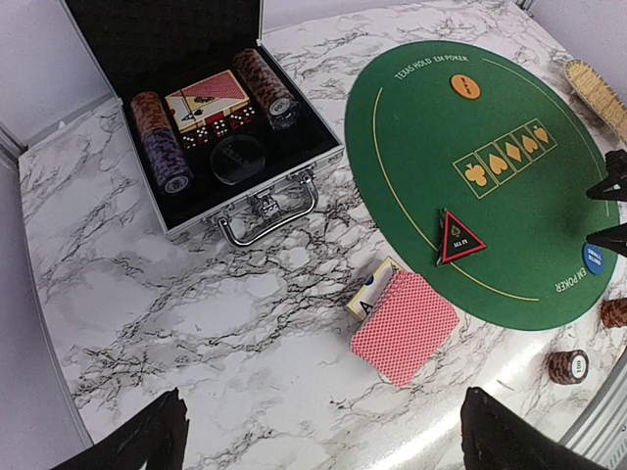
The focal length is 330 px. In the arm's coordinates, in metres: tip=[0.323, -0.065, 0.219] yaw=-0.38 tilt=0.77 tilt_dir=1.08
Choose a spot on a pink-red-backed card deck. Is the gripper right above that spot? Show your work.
Pink-red-backed card deck: pixel (404, 326)
Spot straight below the gripper: (300, 374)
Error right in the image ≈ 0.090 m
Error up in the image ≈ 0.040 m
Image right, in the arm's axes = (cos(yaw), sin(yaw)) = (cos(-0.38), sin(-0.38)) = (0.929, -0.371)
Image up, in the arm's axes = (-sin(yaw), cos(yaw)) = (0.371, 0.929)
Move = error right * image right + error up * image up = 0.090 * (0.929, -0.371) + 0.040 * (0.371, 0.929) = (0.098, 0.004) m
Target = tip + move = (0.323, -0.065) + (0.098, 0.004) = (0.421, -0.061) m
Distance to move = sqrt(0.098^2 + 0.004^2) = 0.098 m
Lined up (within 0.02 m)? 0.098 >= 0.02, so no
